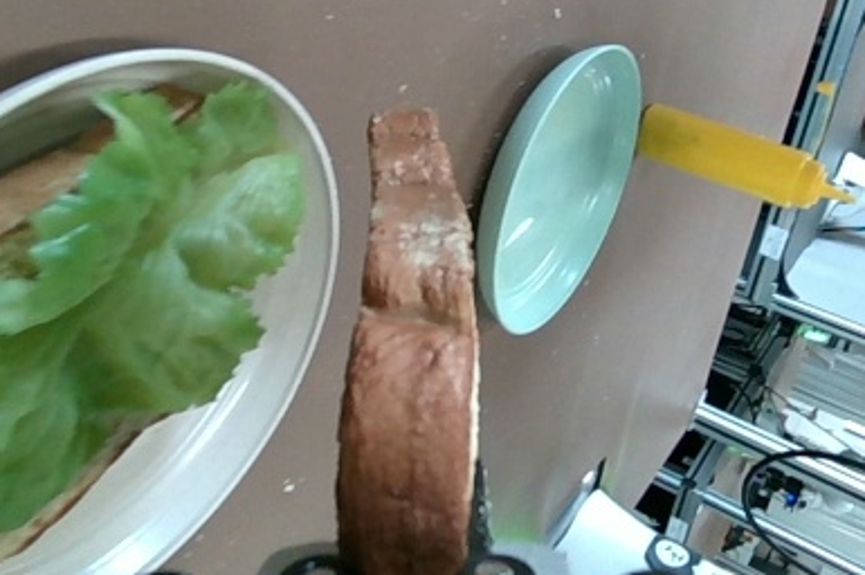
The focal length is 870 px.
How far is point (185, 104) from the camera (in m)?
0.274
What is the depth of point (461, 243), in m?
0.143
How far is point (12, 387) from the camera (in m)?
0.217
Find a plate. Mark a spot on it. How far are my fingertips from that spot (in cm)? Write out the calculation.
Where the fingertips would meet: at (427, 506), depth ≈ 16.4 cm
Plate: at (567, 156), depth ≈ 60.4 cm
Forward = object depth − fingertip depth = 60.4 − 16.4 = 44.0 cm
Right of the fingertips ≈ 6.9 cm
Down from the fingertips ≈ -7.7 cm
Straight-line distance = √(forward² + right² + down²) = √(44.0² + 6.9² + (-7.7)²) = 45.2 cm
